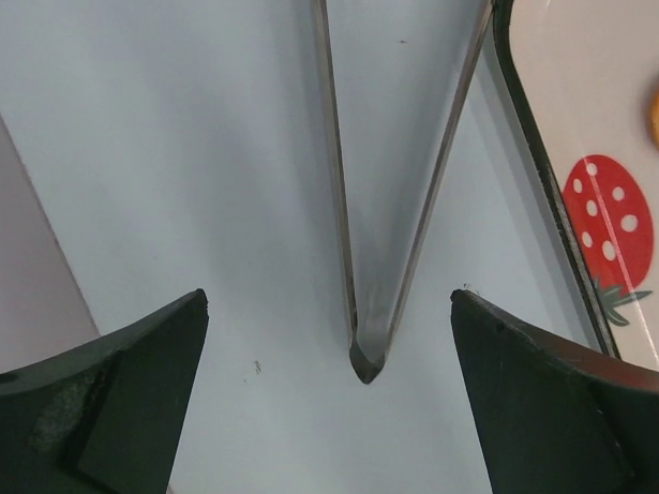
### If I drew a straight line from the spot at 493,102 to the spot at 447,169, how long would it be?
(A) 3.8 cm (B) 7.8 cm
A

### Please determine how far apart the spot at 548,352 and the spot at 131,269 are.
(A) 38.9 cm (B) 25.5 cm (C) 16.7 cm
B

### Please tell me the depth of the spot at 386,231 as seen from the camera.
(A) 22.7 cm (B) 13.6 cm (C) 4.9 cm (D) 8.2 cm
A

### Which of the two, the spot at 447,169 or the spot at 120,10, is further from the camera?
(A) the spot at 447,169 (B) the spot at 120,10
B

### Let me check the distance from the spot at 386,231 to the spot at 120,10.
(A) 11.2 cm (B) 20.4 cm
B

### Is the spot at 493,102 nearer to the point the photo was taken from than the spot at 131,269?
(A) No (B) Yes
B

